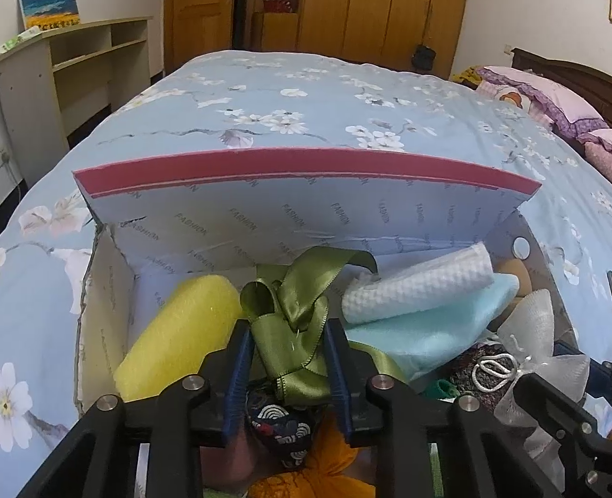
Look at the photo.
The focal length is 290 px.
the surface at (257, 225) camera range: 15.3cm
the surface at (146, 145) range from camera: 29.7cm
closest between the surface at (109, 131) and the surface at (311, 70): the surface at (109, 131)
depth of the surface at (165, 275): 16.8cm
